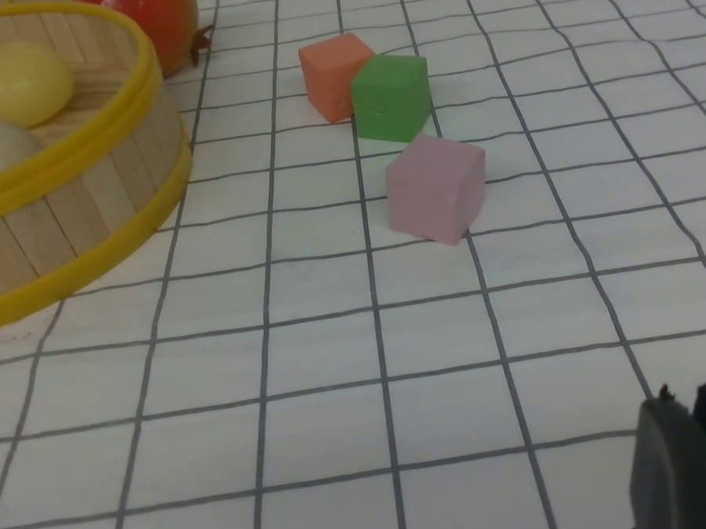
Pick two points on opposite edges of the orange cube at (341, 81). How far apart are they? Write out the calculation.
Actual size ≈ 4.6 cm
Edge pixels: (332, 38), (349, 117)
Size in the image = √((349 - 332)² + (117 - 38)²) = 81 px
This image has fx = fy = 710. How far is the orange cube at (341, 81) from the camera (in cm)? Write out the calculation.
Depth = focal length · actual size / size in the image = 710 · 4.6 / 81 = 40.3 cm
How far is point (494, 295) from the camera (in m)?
0.30
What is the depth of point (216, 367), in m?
0.29
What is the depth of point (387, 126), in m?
0.39
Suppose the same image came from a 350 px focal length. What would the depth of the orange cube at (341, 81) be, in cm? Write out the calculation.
Depth = focal length · actual size / size in the image = 350 · 4.6 / 81 = 19.9 cm
